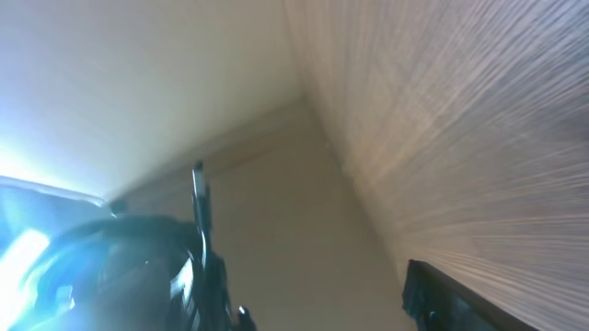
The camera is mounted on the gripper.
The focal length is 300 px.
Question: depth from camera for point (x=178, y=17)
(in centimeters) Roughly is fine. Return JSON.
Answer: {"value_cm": 52}

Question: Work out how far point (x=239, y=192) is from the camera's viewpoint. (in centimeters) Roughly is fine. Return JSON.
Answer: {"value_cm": 95}

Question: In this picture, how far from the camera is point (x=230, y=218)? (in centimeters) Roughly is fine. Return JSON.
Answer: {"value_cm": 94}

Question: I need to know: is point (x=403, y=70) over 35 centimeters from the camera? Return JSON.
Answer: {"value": false}

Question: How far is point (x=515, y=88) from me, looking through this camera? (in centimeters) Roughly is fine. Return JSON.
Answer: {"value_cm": 15}

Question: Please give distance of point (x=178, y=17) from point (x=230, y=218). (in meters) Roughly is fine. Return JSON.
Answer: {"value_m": 0.60}

